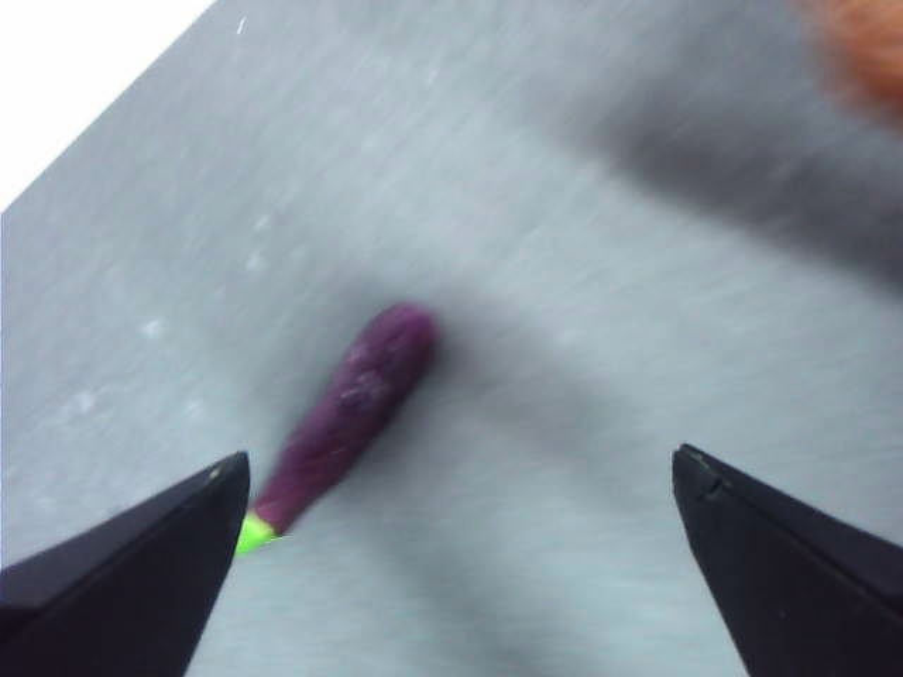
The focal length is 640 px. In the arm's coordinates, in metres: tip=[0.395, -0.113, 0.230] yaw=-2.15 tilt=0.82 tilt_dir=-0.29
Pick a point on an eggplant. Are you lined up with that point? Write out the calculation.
Eggplant: pixel (346, 415)
Spot straight below the gripper: (590, 561)
Error right in the image ≈ -0.119 m
Error up in the image ≈ 0.075 m
Image right, in the arm's axes = (cos(yaw), sin(yaw)) = (cos(-2.15), sin(-2.15)) = (-0.547, -0.837)
Image up, in the arm's axes = (-sin(yaw), cos(yaw)) = (0.837, -0.547)
Move = error right × image right + error up × image up = -0.119 × (-0.547, -0.837) + 0.075 × (0.837, -0.547) = (0.128, 0.059) m
Goal = tip + move = (0.395, -0.113) + (0.128, 0.059) = (0.523, -0.054) m
Distance to move = √(0.128² + 0.059²) = 0.141 m
Lined up (within 0.02 m)? 0.141 ≥ 0.02, so no
